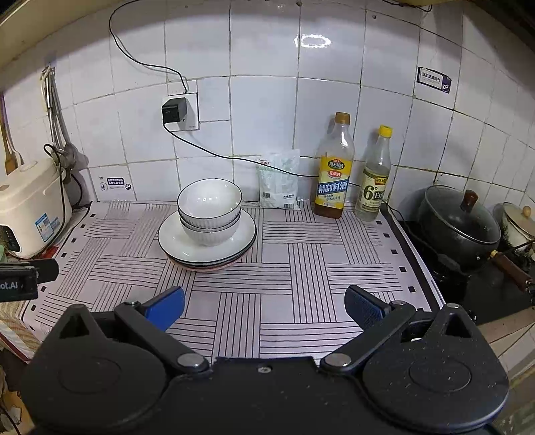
Q: Looking at the picture, what's the actual width of the white packet? A rough figure will do. Use a full sentence.
A: In reality, the white packet is 10 centimetres wide.
Q: Looking at this photo, what's the depth of the black lidded pot? A rough figure will do. Use a full sentence.
A: Measured from the camera, the black lidded pot is 48 centimetres away.
Q: How long is the white packet, as best you can tell? A rough figure will do. Use a full sentence.
A: The physical length of the white packet comes to roughly 13 centimetres.
Q: What's the spatial distance between the striped mat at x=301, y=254 and the white packet at x=279, y=179? A rough figure will do. Use a full sentence.
A: The vector from the striped mat to the white packet has a length of 19 centimetres.
